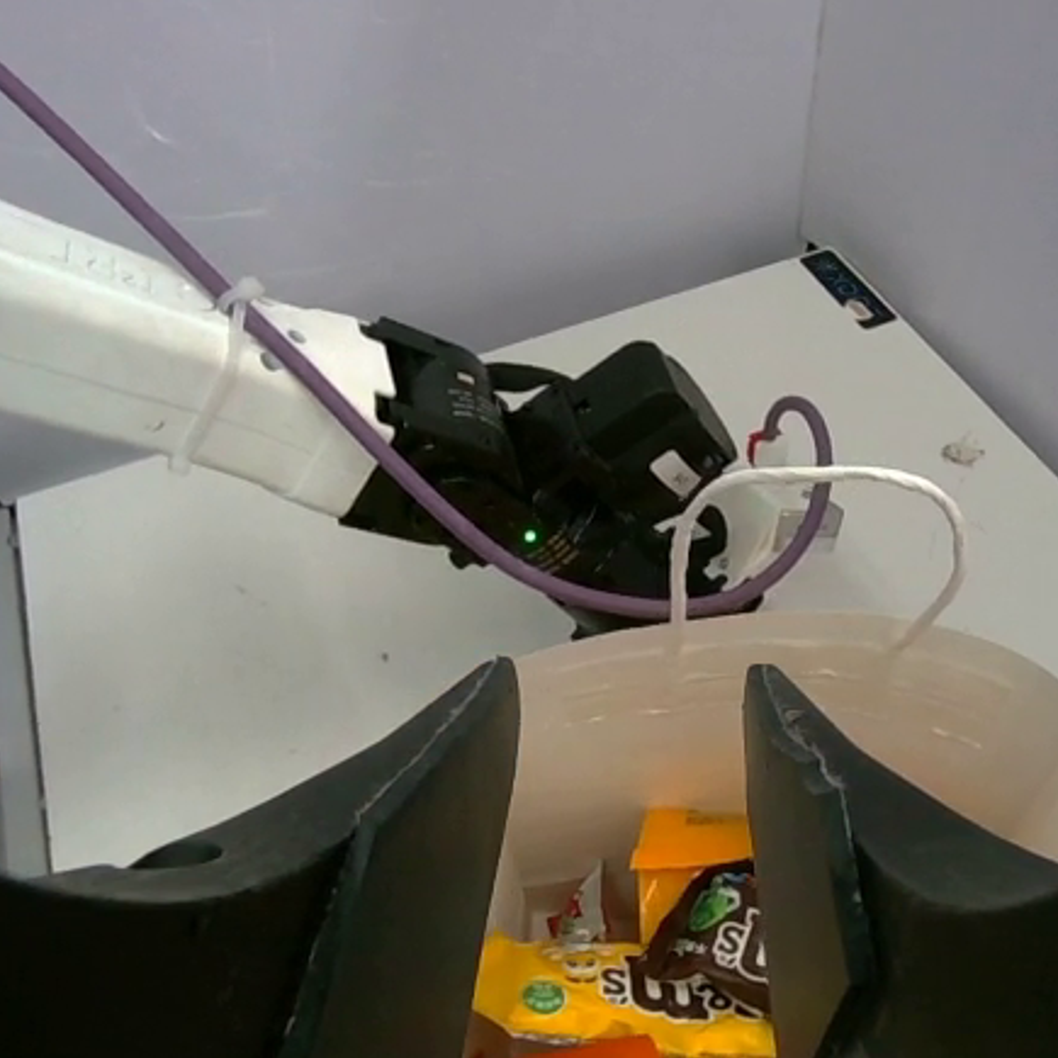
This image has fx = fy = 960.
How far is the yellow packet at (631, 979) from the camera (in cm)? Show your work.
True span: about 3.3 cm
Edges: (623, 1034), (637, 945)
Span in pixels = sqrt((637 - 623)^2 + (1034 - 945)^2) = 90 px
Distance = focal length * true span / span in pixels = 960 * 3.3 / 90 = 35.2 cm
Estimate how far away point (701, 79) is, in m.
0.739
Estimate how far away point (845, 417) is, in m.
0.741
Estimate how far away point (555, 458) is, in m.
0.409
